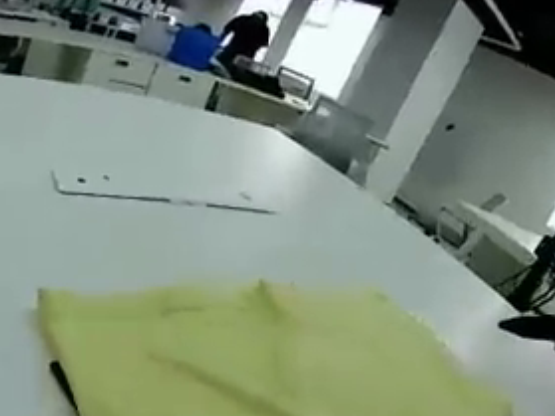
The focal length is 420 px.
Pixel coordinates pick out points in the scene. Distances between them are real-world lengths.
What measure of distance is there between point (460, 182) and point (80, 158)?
504.1 cm

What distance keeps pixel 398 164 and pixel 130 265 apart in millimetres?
4632

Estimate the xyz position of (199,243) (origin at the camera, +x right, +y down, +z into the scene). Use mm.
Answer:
(-74, 33, 394)

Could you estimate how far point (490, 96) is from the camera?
4685mm

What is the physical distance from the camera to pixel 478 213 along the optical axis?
84.76 inches

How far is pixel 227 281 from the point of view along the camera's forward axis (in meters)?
0.351

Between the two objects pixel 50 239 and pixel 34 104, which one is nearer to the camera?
pixel 50 239

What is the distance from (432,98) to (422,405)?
4661 millimetres

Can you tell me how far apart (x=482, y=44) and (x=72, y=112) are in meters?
5.532

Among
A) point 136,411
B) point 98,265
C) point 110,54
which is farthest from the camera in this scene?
point 110,54

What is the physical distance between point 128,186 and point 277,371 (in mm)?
283

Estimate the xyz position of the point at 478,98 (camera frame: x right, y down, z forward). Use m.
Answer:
(2.484, -1.501, 4.789)

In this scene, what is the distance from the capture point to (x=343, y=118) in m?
3.018

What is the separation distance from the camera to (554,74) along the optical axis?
163.13 inches

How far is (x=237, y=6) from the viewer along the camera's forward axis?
6.787 metres

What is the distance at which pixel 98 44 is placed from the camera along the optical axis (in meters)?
2.166

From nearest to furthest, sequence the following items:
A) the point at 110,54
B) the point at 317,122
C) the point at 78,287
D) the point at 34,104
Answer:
the point at 78,287 < the point at 34,104 < the point at 110,54 < the point at 317,122

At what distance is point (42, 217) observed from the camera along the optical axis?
321 millimetres

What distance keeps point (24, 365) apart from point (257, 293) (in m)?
0.200

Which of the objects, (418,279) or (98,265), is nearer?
(98,265)

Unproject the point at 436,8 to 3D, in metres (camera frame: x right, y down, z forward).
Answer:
(1.679, -2.284, 4.036)

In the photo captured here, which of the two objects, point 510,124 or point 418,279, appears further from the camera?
point 510,124

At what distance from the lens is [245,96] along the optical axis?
287.2cm
